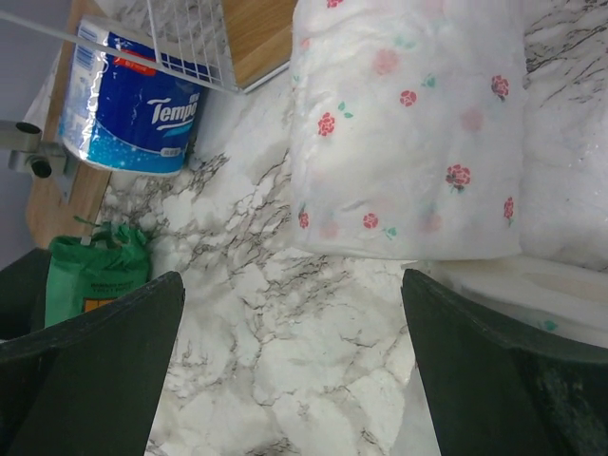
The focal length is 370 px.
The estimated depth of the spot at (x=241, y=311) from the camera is 35.4cm.
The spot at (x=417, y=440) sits 15.4cm from the camera.
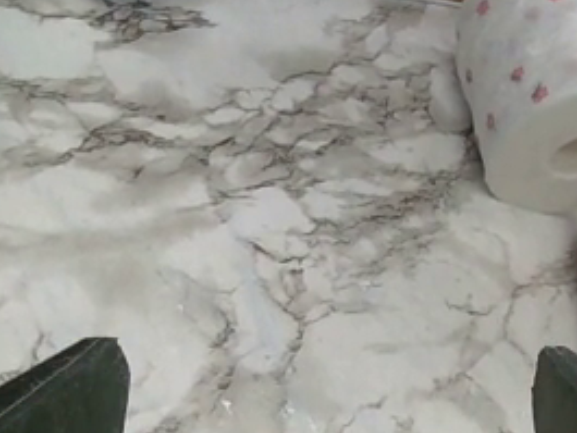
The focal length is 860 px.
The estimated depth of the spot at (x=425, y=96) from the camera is 51.9cm.
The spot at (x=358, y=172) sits 45.6cm from the camera.
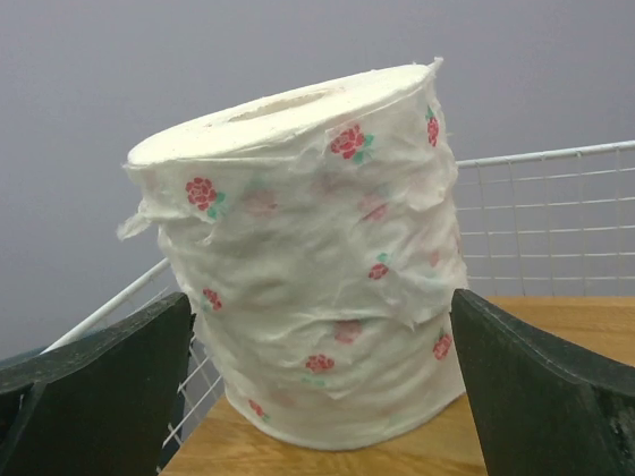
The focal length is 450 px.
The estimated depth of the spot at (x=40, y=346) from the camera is 61.0cm.
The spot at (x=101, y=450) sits 9.3cm from the camera.
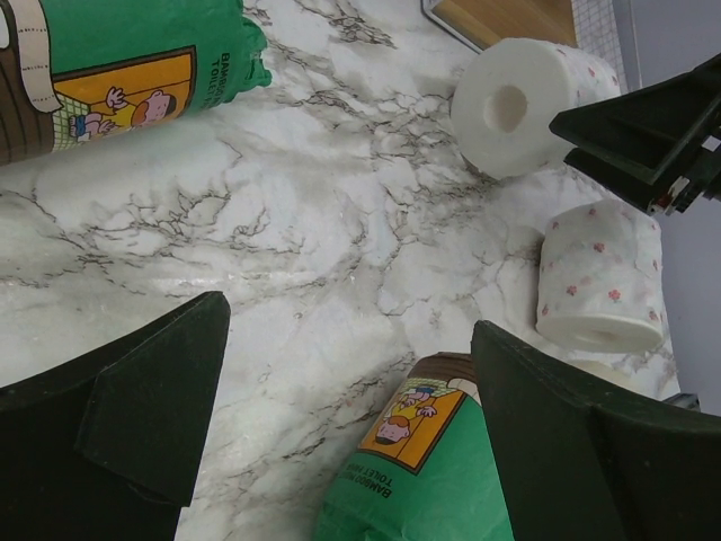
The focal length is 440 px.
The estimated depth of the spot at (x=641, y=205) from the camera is 35.8cm.
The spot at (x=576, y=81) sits 32.5cm from the camera.
